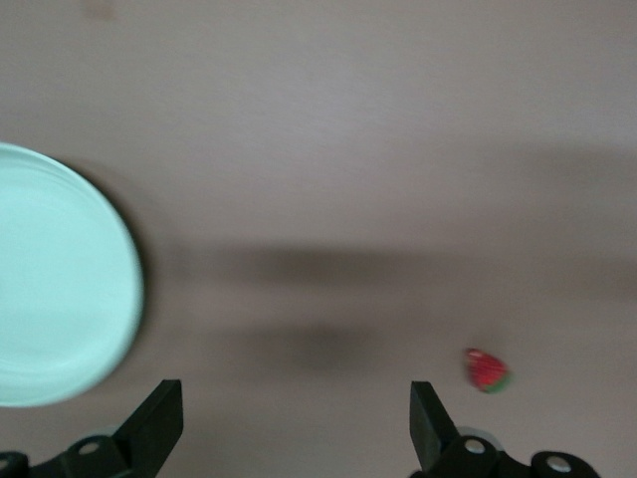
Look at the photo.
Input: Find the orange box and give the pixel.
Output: No orange box in view, so I can't say.
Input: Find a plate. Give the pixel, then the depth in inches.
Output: (50, 280), 12.0 in
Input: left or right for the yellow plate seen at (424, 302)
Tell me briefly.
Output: I can't answer that: there isn't a yellow plate in the photo.
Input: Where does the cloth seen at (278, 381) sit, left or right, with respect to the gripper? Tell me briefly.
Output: I can't find the cloth in this picture.
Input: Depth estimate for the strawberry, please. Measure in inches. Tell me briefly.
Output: 12.4 in from the camera.
